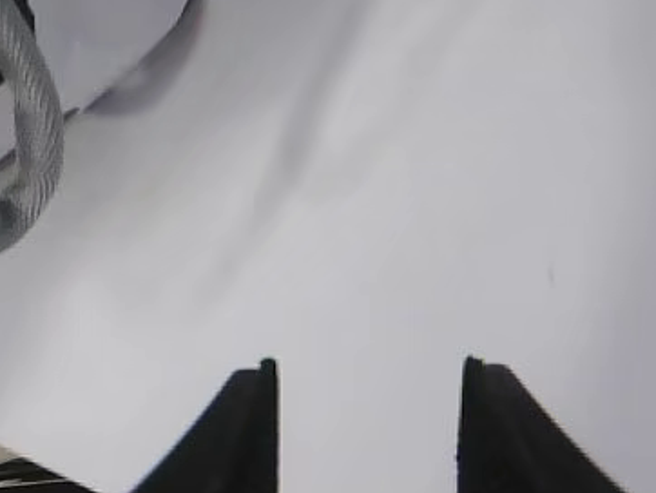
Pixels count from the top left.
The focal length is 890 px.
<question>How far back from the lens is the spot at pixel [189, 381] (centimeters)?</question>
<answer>41.6</answer>
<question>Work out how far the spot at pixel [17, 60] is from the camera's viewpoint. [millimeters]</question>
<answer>297</answer>
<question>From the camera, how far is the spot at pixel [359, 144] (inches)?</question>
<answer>16.6</answer>
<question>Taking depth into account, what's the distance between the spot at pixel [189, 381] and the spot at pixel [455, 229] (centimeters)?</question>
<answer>14.2</answer>
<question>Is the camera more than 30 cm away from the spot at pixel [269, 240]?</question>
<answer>yes</answer>
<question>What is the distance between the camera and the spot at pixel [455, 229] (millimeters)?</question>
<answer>411</answer>
